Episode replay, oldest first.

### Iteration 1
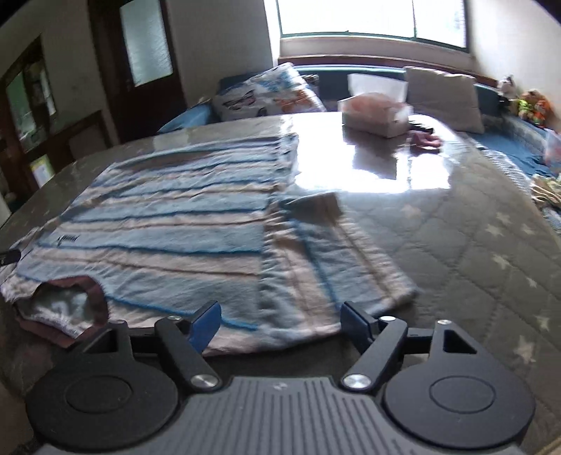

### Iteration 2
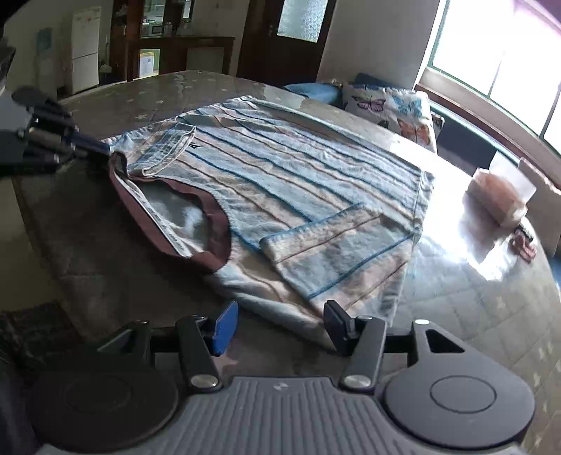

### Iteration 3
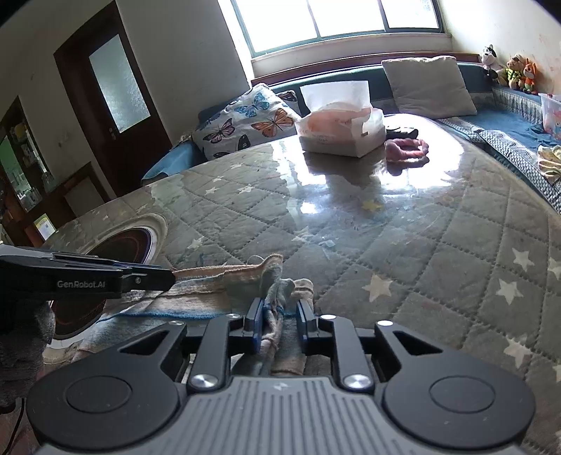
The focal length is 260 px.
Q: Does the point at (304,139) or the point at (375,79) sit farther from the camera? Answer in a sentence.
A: Out of the point at (304,139) and the point at (375,79), the one further from the camera is the point at (375,79).
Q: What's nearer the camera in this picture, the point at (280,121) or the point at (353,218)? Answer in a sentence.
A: Of the point at (280,121) and the point at (353,218), the camera is closer to the point at (353,218).
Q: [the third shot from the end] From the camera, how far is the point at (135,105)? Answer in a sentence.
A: The point at (135,105) appears at a camera distance of 2.095 m.
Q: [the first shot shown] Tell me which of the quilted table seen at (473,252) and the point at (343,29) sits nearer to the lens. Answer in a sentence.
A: Looking at the quilted table seen at (473,252) and the point at (343,29), the camera sits closer to the quilted table seen at (473,252).
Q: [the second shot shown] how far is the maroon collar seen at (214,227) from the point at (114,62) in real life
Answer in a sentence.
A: Measured point to point, the point at (114,62) and the maroon collar seen at (214,227) are 5.097 m apart.
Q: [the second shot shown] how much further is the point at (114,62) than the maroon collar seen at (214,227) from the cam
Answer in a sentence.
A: The distance from the camera to the point at (114,62) exceeds that to the maroon collar seen at (214,227) by 2.834 m.
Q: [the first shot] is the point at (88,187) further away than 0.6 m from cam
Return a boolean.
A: false
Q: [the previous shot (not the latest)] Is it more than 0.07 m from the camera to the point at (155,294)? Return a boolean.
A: true
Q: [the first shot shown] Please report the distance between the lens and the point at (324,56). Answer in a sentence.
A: From the lens, the point at (324,56) is about 1.834 m away.
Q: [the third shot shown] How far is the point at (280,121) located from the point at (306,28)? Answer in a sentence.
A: Measured point to point, the point at (280,121) and the point at (306,28) are 1.486 m apart.
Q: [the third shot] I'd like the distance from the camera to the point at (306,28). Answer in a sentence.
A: The scene depth at the point at (306,28) is 1.917 m.
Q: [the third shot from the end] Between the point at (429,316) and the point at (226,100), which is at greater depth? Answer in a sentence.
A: From the camera's viewpoint, the farther of the point at (429,316) and the point at (226,100) is the point at (226,100).
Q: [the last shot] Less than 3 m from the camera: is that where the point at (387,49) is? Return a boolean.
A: true
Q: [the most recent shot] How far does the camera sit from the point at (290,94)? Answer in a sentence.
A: The range from the camera to the point at (290,94) is 1.560 m.
